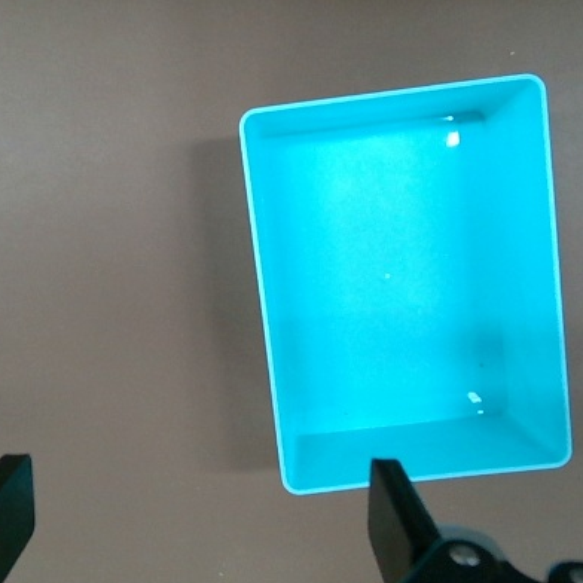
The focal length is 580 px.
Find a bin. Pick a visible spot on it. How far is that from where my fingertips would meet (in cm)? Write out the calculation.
Where the fingertips would meet: pixel (206, 472), depth ≈ 16.4 cm
Bin: pixel (265, 290), depth ≈ 48.4 cm
Ahead = object depth - fingertip depth = 48.4 - 16.4 = 32.0 cm
Right of the fingertips ≈ 2.8 cm
Down from the fingertips ≈ -3.6 cm
Total distance = √(ahead² + right² + down²) = √(32.0² + 2.8² + (-3.6)²) = 32.3 cm
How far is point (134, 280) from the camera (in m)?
0.572
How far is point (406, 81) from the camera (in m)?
0.543
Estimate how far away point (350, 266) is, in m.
0.560
